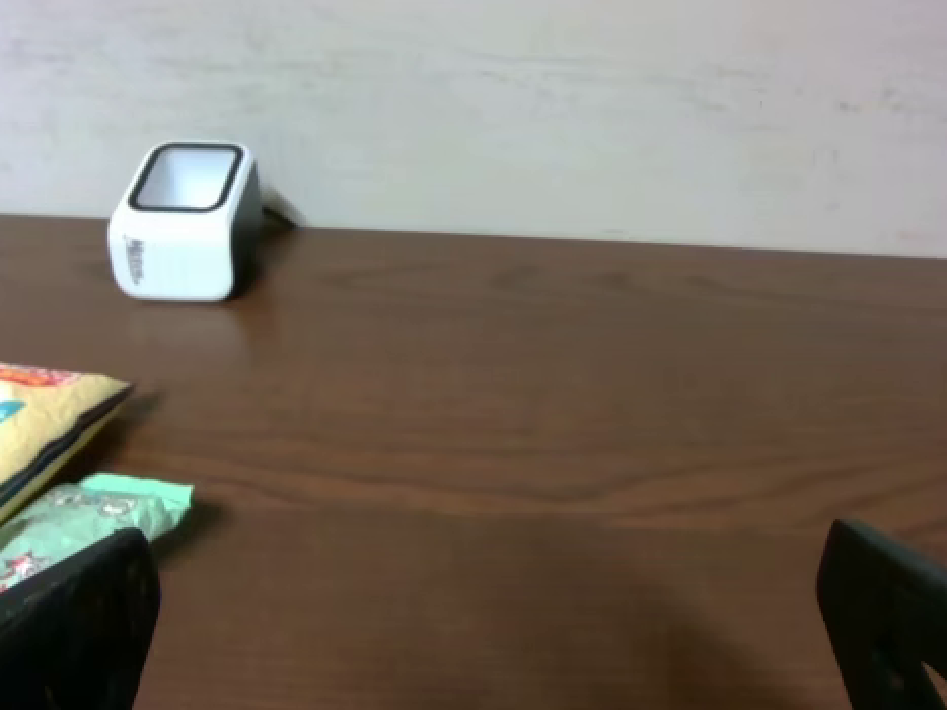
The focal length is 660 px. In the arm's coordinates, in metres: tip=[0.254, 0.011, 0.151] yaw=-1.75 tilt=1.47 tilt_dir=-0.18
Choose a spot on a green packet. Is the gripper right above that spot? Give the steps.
Green packet: at (102, 506)
Spot straight below the gripper: below the image
Offset right in the image ≈ -0.152 m
Offset up in the image ≈ 0.130 m
Image right, in the arm's axes = (cos(yaw), sin(yaw)) = (cos(-1.75), sin(-1.75)) = (-0.178, -0.984)
Image up, in the arm's axes = (-sin(yaw), cos(yaw)) = (0.984, -0.178)
Move = offset right · image right + offset up · image up = -0.152 · (-0.178, -0.984) + 0.130 · (0.984, -0.178) = (0.155, 0.126) m
Target = tip + move = (0.254, 0.011) + (0.155, 0.126) = (0.409, 0.137) m
Length of the move = √(0.155² + 0.126²) = 0.200 m
Lined up (within 0.02 m)? 0.200 ≥ 0.02, so no
